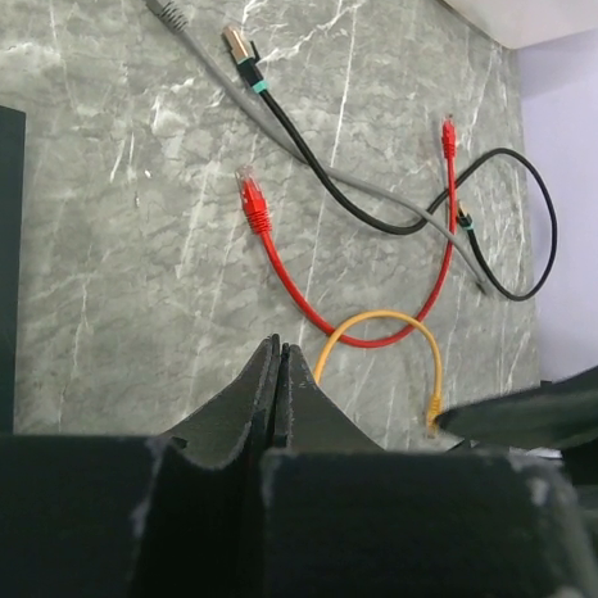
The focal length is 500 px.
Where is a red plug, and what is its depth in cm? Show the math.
Location: (256, 207)
Edges: (239, 169), (265, 232)
Span in pixels = √((265 - 239)² + (232 - 169)²) = 68 px
Actual span ≈ 4.5 cm
Depth = focal length × actual span / span in pixels = 500 × 4.5 / 68 = 33.1 cm
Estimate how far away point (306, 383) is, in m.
0.11
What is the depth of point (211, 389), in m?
0.30
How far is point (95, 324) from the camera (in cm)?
25.3
